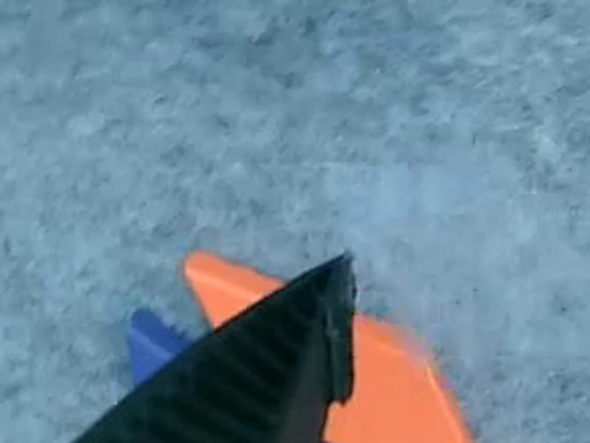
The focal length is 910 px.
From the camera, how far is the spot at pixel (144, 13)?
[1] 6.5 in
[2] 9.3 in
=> [1]
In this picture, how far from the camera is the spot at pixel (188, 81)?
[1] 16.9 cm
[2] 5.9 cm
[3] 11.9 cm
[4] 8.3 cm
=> [1]
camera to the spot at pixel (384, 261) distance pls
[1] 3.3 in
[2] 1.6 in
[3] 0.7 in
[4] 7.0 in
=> [4]
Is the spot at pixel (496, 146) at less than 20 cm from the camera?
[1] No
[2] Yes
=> [2]
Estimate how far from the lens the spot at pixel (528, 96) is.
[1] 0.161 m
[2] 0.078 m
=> [1]
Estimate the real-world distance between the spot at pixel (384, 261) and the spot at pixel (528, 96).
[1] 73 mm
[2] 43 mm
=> [2]
